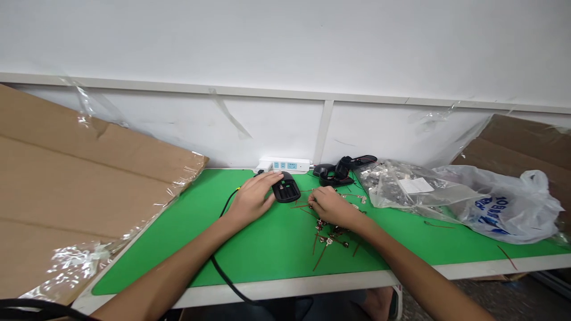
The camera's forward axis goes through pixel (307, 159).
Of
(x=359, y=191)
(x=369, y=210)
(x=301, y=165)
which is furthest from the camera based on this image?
(x=301, y=165)

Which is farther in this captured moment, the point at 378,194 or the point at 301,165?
the point at 301,165

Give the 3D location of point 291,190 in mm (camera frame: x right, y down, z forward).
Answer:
(-37, 94, 327)

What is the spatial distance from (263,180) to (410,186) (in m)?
0.435

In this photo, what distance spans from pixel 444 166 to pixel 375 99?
1.530 feet

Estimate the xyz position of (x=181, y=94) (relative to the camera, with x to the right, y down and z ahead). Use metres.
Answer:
(-0.310, -0.212, 0.345)

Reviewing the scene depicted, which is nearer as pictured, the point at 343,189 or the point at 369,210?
the point at 369,210

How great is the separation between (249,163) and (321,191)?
33.1 cm

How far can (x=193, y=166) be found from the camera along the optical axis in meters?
0.399

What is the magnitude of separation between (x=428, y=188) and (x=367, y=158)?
0.209m

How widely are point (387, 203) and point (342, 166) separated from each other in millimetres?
196

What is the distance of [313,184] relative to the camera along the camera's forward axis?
0.477m

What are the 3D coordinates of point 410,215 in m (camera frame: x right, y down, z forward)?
(0.286, 0.208, 0.393)

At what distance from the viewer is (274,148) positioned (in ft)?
1.676

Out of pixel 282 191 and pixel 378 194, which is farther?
pixel 378 194

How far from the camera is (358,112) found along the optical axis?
424 mm

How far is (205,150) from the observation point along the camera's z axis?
1.592 feet

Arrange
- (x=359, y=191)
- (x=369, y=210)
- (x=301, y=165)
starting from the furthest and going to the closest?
(x=301, y=165), (x=359, y=191), (x=369, y=210)

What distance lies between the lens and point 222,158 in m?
0.520

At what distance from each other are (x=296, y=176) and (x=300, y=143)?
0.154 m

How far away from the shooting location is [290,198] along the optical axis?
294mm

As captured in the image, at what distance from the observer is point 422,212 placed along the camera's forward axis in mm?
393

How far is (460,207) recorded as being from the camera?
0.412 meters
